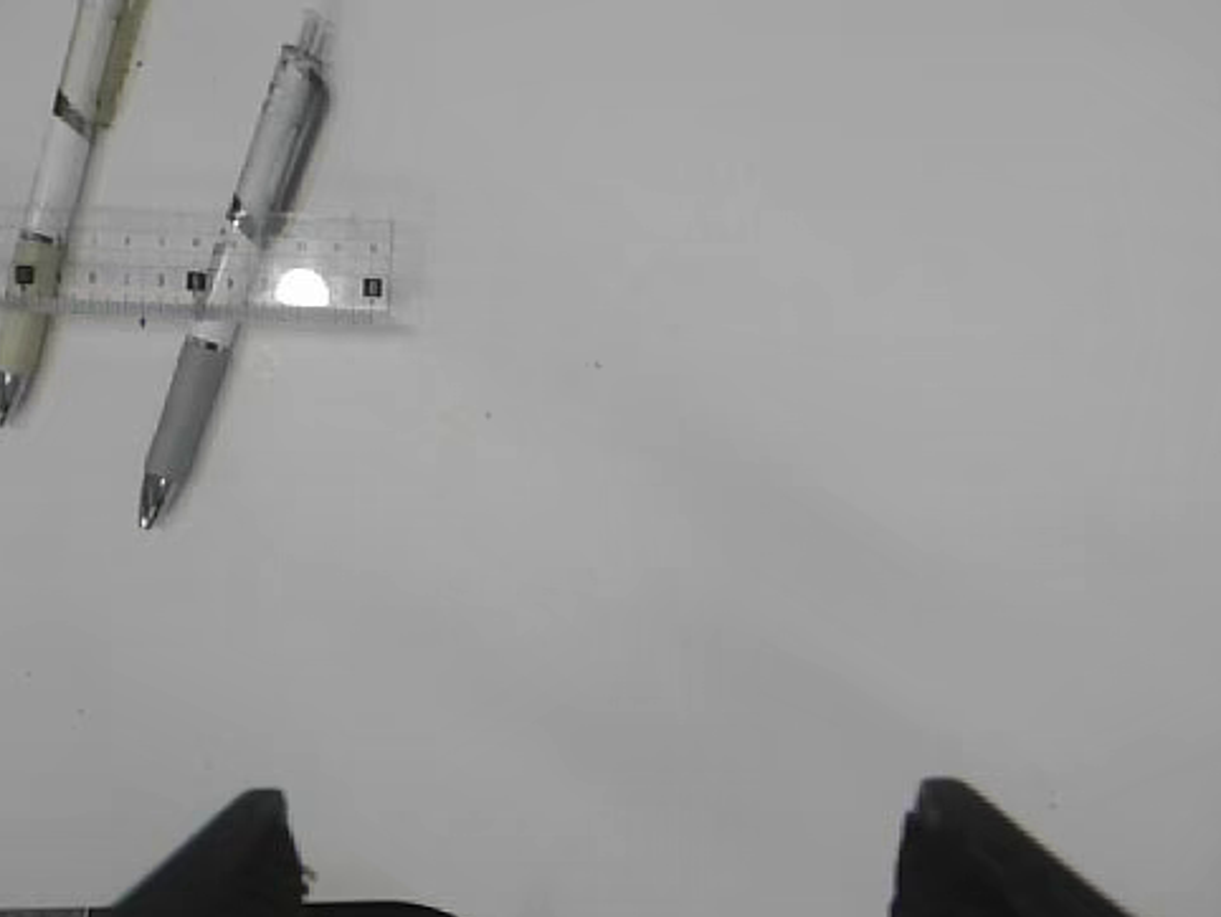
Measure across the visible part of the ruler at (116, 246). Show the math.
Real size: about 2.9 cm
Opposite edges: (114, 314), (118, 208)
Size in the image = sqrt((118 - 114)^2 + (314 - 208)^2) = 106 px
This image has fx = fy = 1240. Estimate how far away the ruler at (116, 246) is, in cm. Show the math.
Depth = focal length * real size / size in the image = 1240 * 2.9 / 106 = 33.9 cm
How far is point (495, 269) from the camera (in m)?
0.346
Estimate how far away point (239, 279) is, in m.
0.345
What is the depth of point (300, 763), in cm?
35.7
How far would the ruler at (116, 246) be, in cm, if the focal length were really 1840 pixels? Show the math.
Depth = focal length * real size / size in the image = 1840 * 2.9 / 106 = 50.3 cm
